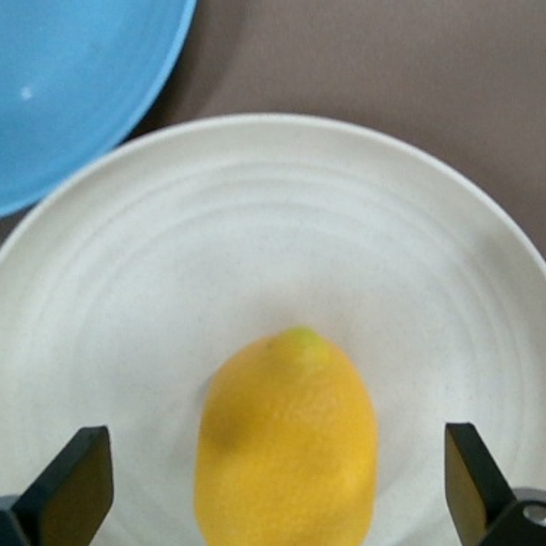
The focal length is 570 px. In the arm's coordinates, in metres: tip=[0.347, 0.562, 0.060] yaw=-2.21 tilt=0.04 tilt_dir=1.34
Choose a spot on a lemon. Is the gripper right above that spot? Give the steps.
Lemon: at (288, 429)
Spot straight below the gripper: (282, 413)
Gap right in the image ≈ 0.002 m
Gap up in the image ≈ -0.005 m
Image right, in the arm's axes = (cos(yaw), sin(yaw)) = (cos(-2.21), sin(-2.21)) = (-0.597, -0.803)
Image up, in the arm's axes = (-sin(yaw), cos(yaw)) = (0.803, -0.597)
Move = gap right × image right + gap up × image up = 0.002 × (-0.597, -0.803) + (-0.005) × (0.803, -0.597) = (-0.005, 0.001) m
Goal = tip + move = (0.347, 0.562) + (-0.005, 0.001) = (0.342, 0.563) m
Distance to move = √((-0.005)² + 0.001²) = 0.005 m
Lined up (within 0.02 m)? 0.005 < 0.02, so yes
